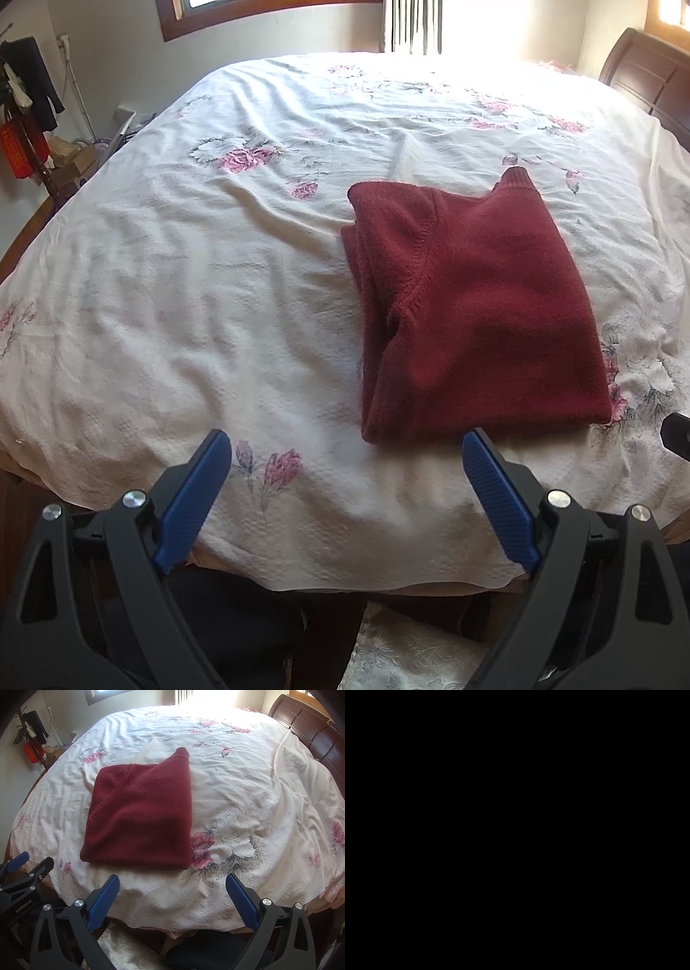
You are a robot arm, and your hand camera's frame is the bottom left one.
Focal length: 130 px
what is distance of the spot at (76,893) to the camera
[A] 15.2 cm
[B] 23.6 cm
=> [B]
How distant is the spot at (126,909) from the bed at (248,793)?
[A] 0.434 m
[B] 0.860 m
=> [A]
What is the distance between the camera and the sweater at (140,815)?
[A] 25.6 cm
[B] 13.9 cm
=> [A]
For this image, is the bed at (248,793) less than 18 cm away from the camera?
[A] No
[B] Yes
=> [A]
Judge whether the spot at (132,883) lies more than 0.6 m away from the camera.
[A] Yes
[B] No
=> [B]
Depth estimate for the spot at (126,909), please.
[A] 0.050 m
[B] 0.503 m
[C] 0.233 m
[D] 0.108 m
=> [C]
